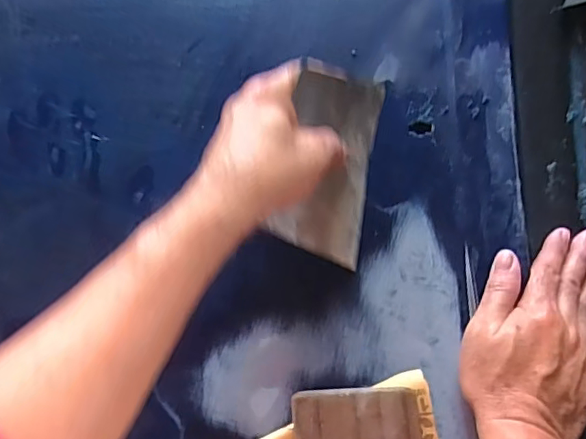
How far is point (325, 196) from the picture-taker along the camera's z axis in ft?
1.340

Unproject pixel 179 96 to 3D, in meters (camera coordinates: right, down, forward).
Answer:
(-0.098, -0.107, 0.472)

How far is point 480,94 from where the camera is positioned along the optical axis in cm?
43.4

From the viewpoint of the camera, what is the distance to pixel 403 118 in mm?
441

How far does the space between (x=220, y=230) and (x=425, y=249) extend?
7.29 inches

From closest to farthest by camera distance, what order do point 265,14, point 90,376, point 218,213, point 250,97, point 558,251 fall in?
point 90,376 < point 218,213 < point 250,97 < point 558,251 < point 265,14

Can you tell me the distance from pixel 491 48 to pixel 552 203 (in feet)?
0.455

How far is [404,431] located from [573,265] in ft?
0.616

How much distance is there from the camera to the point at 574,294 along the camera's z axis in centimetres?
40.9

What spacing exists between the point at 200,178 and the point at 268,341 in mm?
170

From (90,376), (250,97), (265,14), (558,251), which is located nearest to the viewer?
(90,376)

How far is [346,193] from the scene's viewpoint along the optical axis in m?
0.425

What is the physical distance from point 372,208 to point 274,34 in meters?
0.172

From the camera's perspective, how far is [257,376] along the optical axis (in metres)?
0.435

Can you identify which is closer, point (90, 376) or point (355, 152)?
point (90, 376)

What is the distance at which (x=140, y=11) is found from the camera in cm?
48.7

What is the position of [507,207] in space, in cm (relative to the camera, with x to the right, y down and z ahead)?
(17.0, -0.9, 42.1)

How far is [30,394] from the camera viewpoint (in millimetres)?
249

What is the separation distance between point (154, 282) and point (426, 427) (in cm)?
23.9

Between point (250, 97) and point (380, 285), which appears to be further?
point (380, 285)

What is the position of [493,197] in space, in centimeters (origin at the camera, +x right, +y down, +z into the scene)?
(16.0, -1.7, 42.4)

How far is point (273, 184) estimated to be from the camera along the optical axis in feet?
1.087

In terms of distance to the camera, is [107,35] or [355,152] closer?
[355,152]
